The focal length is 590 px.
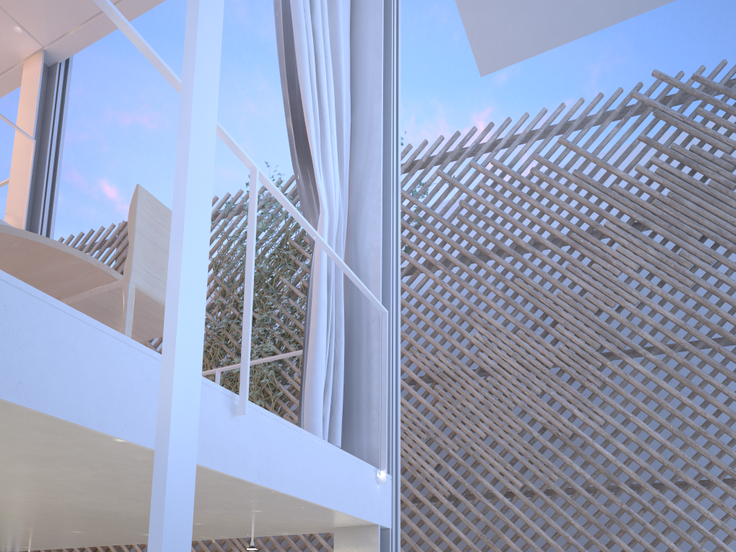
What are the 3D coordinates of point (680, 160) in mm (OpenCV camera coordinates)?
(1777, -602, 3883)

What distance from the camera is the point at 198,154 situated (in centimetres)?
31

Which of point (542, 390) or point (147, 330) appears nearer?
point (147, 330)

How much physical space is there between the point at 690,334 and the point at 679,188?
0.86 m

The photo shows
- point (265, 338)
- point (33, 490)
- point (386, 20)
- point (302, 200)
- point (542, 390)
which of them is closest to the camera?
point (33, 490)

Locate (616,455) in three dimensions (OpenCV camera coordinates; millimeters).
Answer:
(1376, 929, 3172)

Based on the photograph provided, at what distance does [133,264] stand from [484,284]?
2.93 m

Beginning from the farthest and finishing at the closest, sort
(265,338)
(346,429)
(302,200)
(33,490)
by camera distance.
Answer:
(265,338) > (302,200) > (346,429) > (33,490)

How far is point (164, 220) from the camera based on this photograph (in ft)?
4.47

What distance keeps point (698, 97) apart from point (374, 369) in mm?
3143

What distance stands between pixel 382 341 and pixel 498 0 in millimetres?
2365

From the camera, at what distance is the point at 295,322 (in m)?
4.28

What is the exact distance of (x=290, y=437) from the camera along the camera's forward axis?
129 centimetres

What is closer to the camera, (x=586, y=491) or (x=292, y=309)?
(x=586, y=491)

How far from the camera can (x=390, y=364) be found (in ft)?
6.30

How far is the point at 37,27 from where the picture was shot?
351cm

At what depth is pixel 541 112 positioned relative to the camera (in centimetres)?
446

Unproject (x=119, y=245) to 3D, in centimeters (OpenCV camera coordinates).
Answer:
(-205, -22, 538)

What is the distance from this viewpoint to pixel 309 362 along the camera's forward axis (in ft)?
5.58

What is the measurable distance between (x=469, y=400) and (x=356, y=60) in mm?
1882

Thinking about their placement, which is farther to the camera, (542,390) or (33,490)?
(542,390)

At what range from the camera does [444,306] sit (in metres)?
4.01

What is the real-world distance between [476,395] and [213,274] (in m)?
2.32
